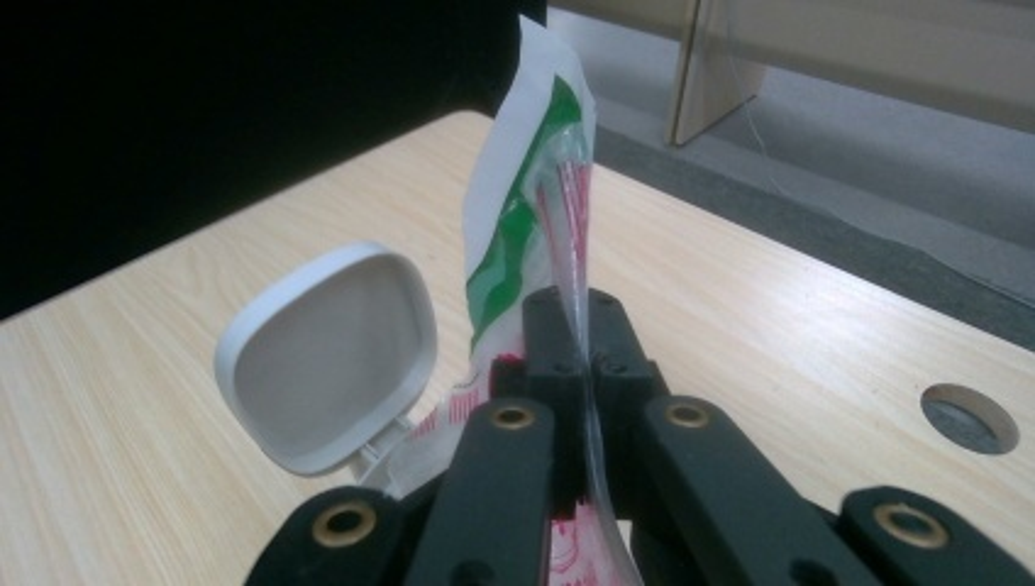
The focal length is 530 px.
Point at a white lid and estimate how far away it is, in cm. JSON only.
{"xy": [325, 350], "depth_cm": 17.8}
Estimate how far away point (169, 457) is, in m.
0.318
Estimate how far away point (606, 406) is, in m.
0.080
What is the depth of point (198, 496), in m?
0.300
